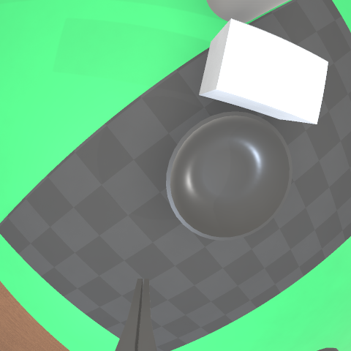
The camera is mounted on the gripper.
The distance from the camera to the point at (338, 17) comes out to 16.3 centimetres.
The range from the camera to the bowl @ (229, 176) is 19.4 centimetres.
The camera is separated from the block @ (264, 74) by 12.4 centimetres.
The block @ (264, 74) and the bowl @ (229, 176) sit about 9.3 centimetres from each other.
